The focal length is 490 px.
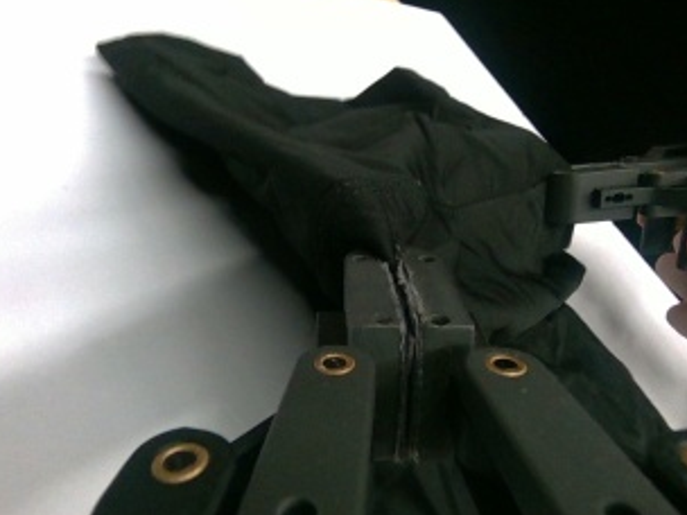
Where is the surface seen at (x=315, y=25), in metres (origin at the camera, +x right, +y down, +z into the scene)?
(-0.017, -0.140, 0.296)

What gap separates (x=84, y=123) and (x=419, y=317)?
134 millimetres

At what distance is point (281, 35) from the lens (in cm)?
26.5

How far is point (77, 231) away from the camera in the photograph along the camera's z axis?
137 millimetres

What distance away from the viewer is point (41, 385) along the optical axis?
111mm

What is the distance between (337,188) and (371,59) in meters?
0.22

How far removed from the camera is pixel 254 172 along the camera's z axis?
155 mm

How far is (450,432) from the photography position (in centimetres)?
8.3

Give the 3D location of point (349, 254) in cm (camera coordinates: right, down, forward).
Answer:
(0.1, -0.1, 12.2)

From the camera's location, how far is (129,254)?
142 mm

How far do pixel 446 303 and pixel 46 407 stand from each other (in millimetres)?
91

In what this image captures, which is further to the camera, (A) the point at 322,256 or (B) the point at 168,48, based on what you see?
(B) the point at 168,48

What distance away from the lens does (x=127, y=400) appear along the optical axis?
0.12 m

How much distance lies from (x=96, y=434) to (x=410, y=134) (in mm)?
142

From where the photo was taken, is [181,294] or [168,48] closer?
[181,294]

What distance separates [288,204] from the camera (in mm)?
140

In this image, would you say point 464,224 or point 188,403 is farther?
point 464,224

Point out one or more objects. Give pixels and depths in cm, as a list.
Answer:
- garment [319, 163]: 13.3 cm
